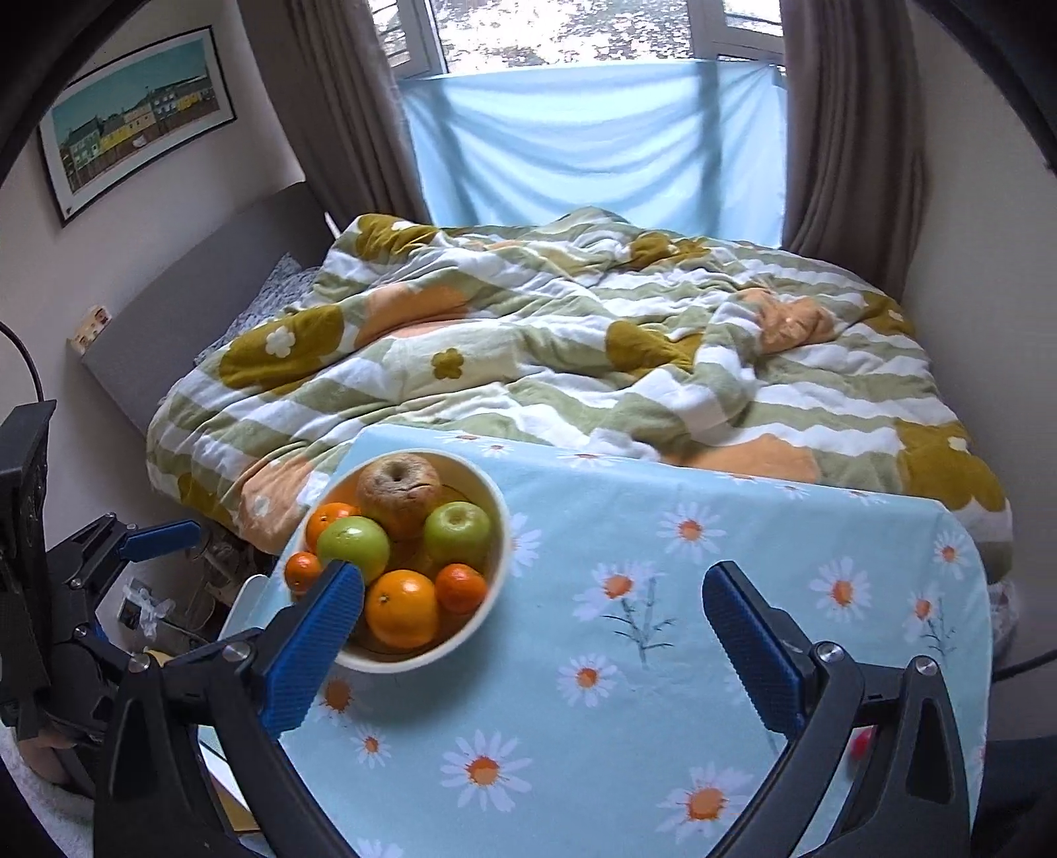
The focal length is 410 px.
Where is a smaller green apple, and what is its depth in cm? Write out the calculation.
Position in the image: (456, 531)
Opposite edges: (423, 532), (490, 533)
Apparent size = sqrt((490 - 423)^2 + (533 - 532)^2) = 67 px
Actual size: about 4.9 cm
Distance from the camera = focal length * actual size / apparent size = 410 * 4.9 / 67 = 30.0 cm
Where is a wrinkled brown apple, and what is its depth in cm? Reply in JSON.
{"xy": [398, 490], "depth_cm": 29.3}
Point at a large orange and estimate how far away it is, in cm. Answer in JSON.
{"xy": [401, 612], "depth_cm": 24.4}
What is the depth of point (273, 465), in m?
0.699
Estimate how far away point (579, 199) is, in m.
1.224
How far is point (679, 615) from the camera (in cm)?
26.2
